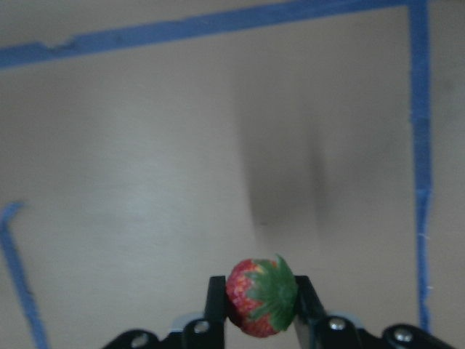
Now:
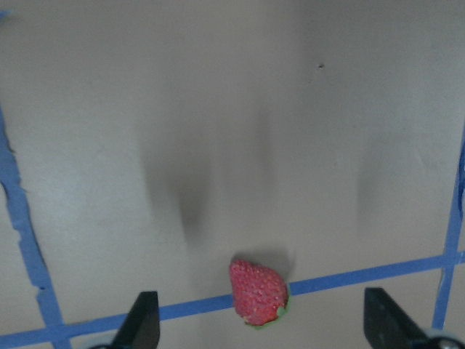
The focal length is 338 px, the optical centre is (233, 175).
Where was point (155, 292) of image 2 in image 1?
on the gripper
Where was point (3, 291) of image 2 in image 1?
out of view
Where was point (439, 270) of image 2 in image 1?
out of view
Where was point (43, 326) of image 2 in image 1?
out of view
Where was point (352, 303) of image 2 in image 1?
out of view
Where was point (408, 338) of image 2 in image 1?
on the gripper
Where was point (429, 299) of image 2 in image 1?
out of view
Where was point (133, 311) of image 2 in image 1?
on the gripper
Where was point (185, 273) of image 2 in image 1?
out of view
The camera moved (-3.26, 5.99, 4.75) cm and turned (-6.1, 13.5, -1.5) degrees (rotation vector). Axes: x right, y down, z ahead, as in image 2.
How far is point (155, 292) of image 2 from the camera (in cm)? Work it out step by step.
Same point in image 1: it moves with the camera, so can't triangulate
Depth by eye ≈ 14.6 cm
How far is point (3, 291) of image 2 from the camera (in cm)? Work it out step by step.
Same point in image 1: out of view, so can't triangulate
Depth by eye ≈ 17.8 cm
